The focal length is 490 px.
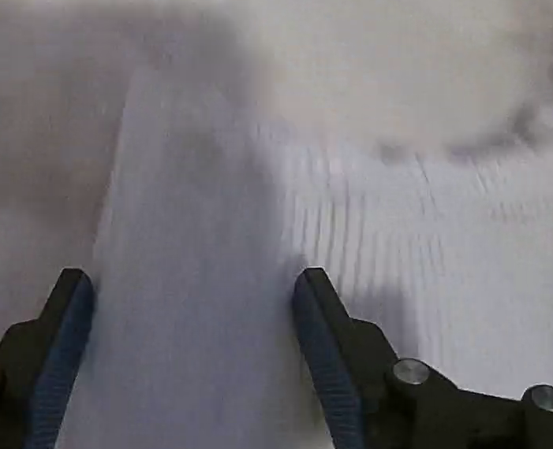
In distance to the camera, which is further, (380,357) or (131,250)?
(131,250)

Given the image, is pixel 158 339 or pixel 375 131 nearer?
pixel 158 339

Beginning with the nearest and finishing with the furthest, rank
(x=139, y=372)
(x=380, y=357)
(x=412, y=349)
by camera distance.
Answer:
(x=380, y=357), (x=139, y=372), (x=412, y=349)

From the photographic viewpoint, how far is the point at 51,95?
0.119 metres

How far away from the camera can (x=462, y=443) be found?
70 millimetres

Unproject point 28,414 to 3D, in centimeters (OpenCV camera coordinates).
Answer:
(-4.0, 3.4, 6.9)

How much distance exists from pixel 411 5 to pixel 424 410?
172mm

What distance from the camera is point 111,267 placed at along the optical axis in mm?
124

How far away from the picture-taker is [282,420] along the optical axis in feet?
0.462

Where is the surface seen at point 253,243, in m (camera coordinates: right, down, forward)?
(-0.007, 0.006, 0.145)

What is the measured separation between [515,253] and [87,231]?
171 millimetres

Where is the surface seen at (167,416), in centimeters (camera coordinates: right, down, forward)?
(-2.8, 5.5, 12.7)

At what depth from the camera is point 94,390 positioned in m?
0.118

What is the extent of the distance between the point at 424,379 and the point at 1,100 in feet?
0.401

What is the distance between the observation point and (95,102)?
12.5 centimetres

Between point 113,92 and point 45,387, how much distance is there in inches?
3.35

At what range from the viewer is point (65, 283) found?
0.343ft

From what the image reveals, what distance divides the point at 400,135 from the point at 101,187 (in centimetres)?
11.2

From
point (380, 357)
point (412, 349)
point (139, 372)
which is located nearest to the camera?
point (380, 357)

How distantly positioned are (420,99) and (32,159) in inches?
5.74

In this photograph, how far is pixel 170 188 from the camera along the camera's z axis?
0.135 m

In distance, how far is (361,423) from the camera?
8.1 centimetres

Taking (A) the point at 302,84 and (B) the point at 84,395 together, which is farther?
(A) the point at 302,84
